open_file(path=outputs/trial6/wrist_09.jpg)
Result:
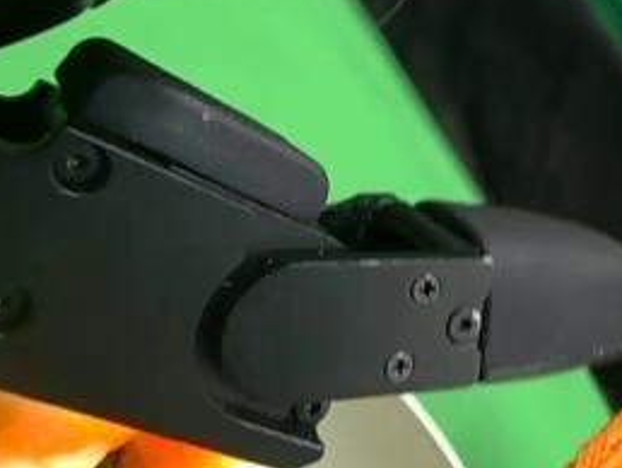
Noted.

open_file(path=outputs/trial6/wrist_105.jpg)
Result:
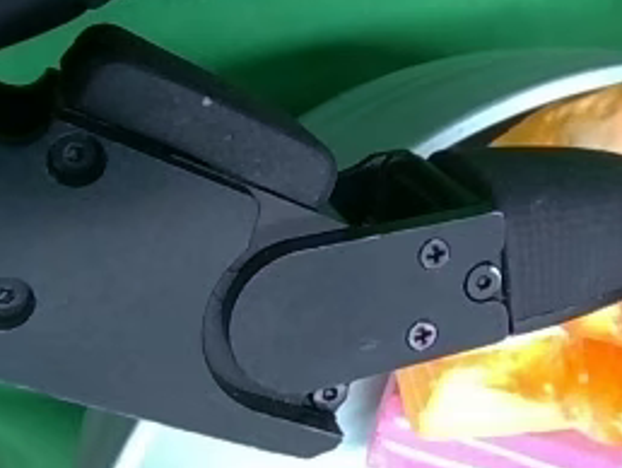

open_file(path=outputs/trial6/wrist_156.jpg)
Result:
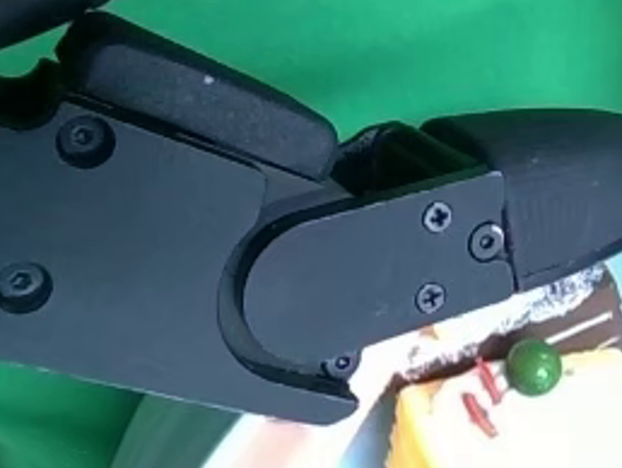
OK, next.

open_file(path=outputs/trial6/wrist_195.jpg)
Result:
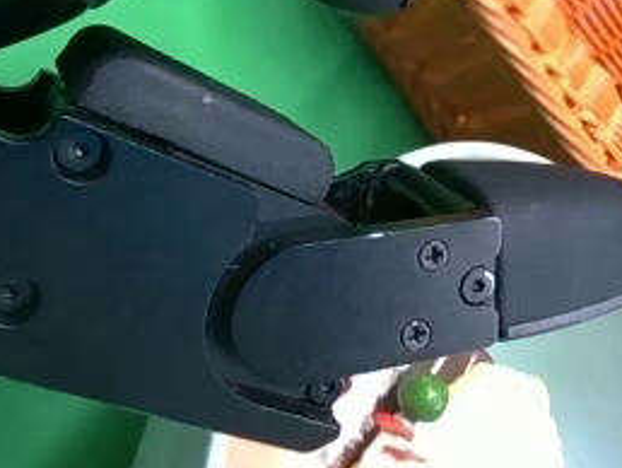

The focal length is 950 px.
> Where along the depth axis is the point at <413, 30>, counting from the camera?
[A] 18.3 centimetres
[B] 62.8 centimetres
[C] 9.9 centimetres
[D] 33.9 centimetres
[D] 33.9 centimetres
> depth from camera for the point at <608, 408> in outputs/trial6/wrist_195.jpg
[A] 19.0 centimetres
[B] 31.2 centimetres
[B] 31.2 centimetres
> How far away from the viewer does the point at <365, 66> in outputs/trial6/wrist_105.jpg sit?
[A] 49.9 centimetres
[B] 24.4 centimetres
[B] 24.4 centimetres
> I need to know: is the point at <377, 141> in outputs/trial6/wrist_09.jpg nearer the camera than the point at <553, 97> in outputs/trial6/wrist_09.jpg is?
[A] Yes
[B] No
[A] Yes
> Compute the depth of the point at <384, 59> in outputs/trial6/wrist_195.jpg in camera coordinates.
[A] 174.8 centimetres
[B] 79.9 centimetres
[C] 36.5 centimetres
[C] 36.5 centimetres
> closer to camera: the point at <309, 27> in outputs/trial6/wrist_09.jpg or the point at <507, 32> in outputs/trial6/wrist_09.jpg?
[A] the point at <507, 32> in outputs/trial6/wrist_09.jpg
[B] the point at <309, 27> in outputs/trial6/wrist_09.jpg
[B] the point at <309, 27> in outputs/trial6/wrist_09.jpg
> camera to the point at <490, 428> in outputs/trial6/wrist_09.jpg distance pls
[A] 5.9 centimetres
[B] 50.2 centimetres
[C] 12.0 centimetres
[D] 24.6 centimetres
[B] 50.2 centimetres
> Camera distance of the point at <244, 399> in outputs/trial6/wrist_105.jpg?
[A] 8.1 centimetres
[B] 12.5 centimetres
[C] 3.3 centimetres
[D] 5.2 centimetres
[B] 12.5 centimetres
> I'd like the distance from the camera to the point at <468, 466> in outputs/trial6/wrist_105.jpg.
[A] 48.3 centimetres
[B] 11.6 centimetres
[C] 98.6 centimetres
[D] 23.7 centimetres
[D] 23.7 centimetres
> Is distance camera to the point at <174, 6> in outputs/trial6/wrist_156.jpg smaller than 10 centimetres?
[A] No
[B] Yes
[A] No
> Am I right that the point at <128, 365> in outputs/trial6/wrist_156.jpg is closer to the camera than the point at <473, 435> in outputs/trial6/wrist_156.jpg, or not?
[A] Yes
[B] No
[A] Yes
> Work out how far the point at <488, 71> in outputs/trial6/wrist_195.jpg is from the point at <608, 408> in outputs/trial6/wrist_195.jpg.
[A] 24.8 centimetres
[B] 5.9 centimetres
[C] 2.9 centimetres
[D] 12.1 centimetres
[D] 12.1 centimetres
